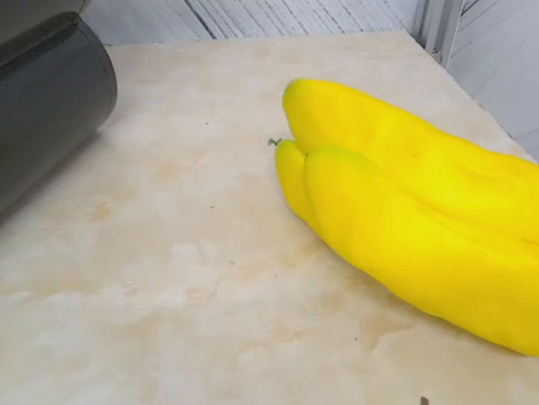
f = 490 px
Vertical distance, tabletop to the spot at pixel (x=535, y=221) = 0.054 m
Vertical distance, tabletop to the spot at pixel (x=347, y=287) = 0.000 m
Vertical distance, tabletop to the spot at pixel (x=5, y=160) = 0.029 m
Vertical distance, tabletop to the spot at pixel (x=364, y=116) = 0.064 m
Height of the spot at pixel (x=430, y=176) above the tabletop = 0.059 m
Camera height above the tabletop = 0.162 m
